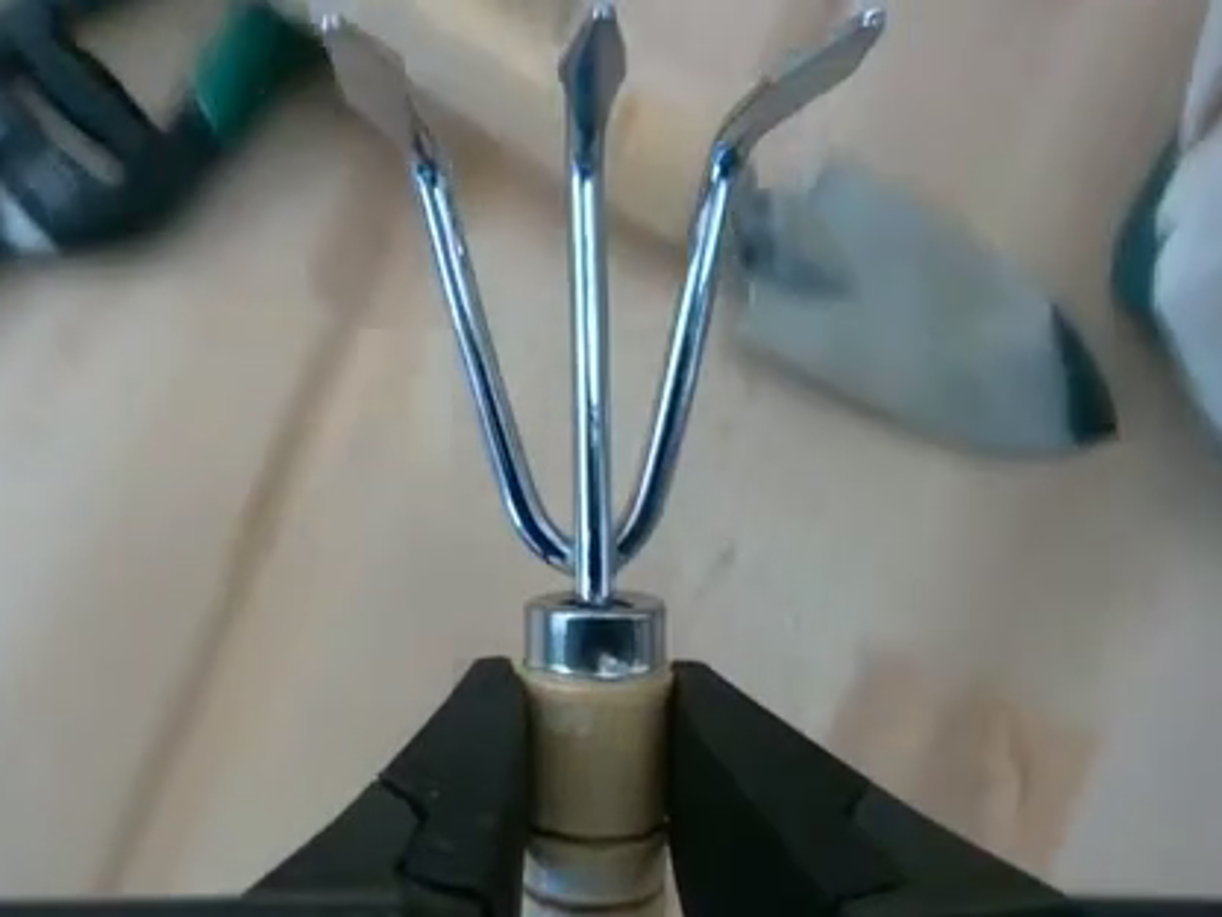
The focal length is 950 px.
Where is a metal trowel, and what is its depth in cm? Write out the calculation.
Pixel: (912, 310)
Edges: (870, 409), (966, 230)
Size in the image = √((966 - 870)² + (409 - 230)²) = 203 px
Actual size ≈ 3.7 cm
Depth = focal length · actual size / size in the image = 950 · 3.7 / 203 = 17.3 cm
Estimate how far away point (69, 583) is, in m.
0.155
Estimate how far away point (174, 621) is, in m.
0.155
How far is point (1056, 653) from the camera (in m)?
0.161
